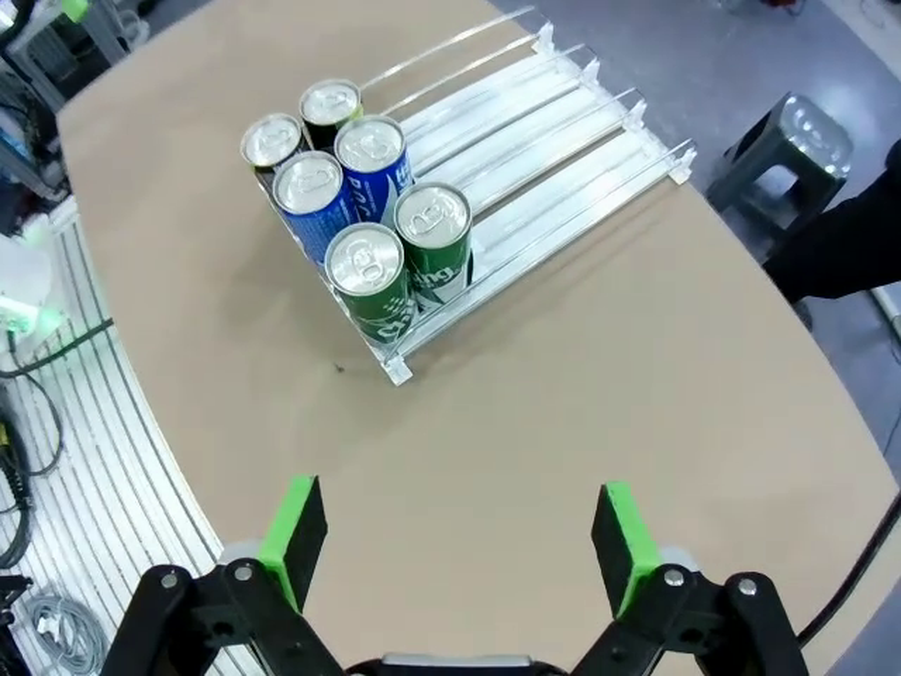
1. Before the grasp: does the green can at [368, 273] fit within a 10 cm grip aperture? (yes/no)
yes
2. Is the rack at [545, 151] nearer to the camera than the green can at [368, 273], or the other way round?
I'd say the green can.
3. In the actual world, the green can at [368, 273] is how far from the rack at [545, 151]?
Somewhere around 27.8 cm.
